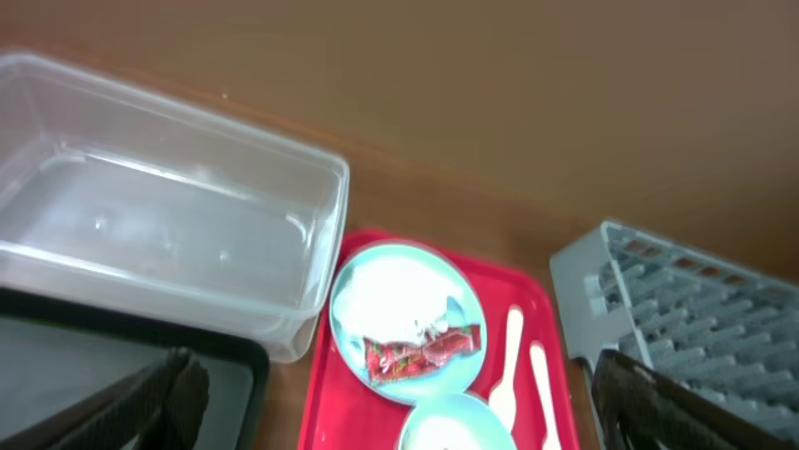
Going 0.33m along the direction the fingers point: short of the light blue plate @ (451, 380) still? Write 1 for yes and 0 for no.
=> 0
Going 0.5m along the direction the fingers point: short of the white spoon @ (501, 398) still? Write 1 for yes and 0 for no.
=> 0
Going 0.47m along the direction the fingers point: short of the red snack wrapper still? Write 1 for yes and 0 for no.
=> 0
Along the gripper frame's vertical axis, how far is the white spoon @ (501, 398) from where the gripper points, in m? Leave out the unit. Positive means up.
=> -0.285
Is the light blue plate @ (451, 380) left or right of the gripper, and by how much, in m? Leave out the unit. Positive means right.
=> 0.054
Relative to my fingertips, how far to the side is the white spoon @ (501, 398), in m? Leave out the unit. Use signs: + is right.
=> 0.108
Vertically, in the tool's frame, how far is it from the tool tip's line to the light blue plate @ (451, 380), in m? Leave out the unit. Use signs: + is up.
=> -0.263
